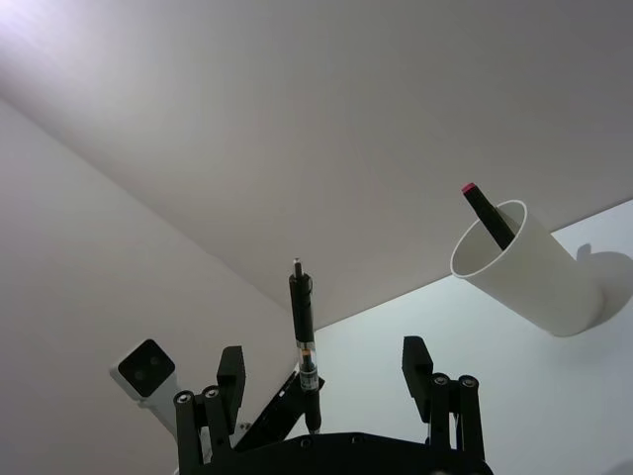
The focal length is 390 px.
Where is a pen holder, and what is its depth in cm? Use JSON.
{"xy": [532, 276], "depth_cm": 31.4}
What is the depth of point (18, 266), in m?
0.714
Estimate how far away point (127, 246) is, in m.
0.825
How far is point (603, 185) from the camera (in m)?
0.391
